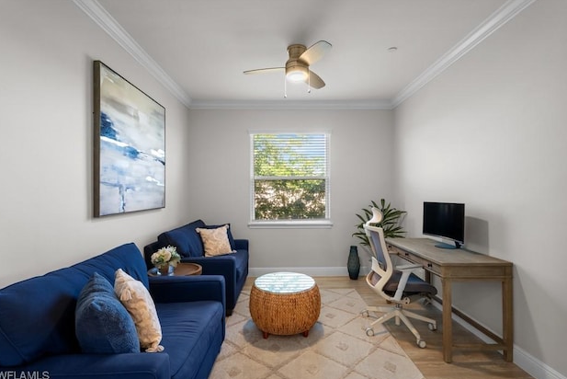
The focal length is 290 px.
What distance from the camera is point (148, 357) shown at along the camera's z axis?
1258 millimetres

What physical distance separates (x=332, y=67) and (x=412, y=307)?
2.89 metres

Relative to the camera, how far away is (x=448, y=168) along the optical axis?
3.10 metres

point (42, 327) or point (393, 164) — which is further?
point (393, 164)

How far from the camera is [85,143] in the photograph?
82.0 inches

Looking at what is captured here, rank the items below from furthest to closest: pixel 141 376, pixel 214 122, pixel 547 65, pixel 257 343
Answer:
1. pixel 214 122
2. pixel 257 343
3. pixel 547 65
4. pixel 141 376

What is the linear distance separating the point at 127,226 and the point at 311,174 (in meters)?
2.79

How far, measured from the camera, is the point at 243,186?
4525 millimetres

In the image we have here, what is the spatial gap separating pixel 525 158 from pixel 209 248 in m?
3.23

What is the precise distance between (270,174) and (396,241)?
7.14 feet

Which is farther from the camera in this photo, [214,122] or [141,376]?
[214,122]

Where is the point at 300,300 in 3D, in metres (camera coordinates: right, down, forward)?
(0.15, 0.95, 2.50)

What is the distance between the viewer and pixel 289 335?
2598 millimetres

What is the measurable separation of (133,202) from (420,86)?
353 cm

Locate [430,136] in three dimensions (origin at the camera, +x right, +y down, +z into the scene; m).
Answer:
(1.74, -0.62, 3.47)

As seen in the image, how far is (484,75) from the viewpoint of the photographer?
8.38 ft

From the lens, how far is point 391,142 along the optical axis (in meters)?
4.61

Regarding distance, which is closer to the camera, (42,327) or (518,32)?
(42,327)

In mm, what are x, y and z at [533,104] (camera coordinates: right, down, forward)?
(1763, -600, 2080)

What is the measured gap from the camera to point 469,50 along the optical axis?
108 inches

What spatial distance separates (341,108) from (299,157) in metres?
1.00

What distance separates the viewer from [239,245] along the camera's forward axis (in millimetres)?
4177

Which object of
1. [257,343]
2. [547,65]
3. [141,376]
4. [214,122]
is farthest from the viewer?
[214,122]
